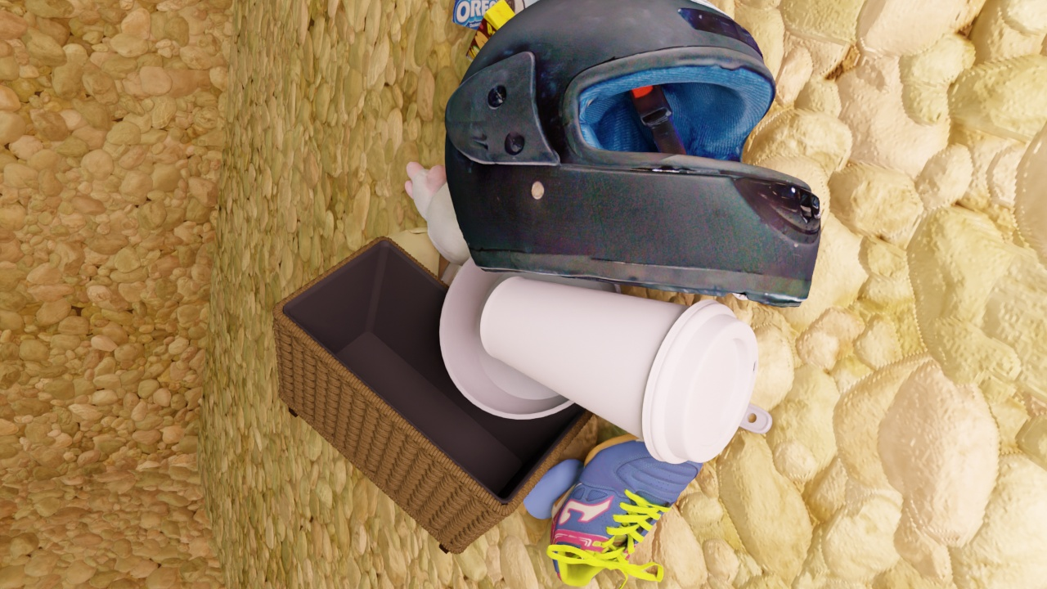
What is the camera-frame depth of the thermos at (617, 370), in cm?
63.8
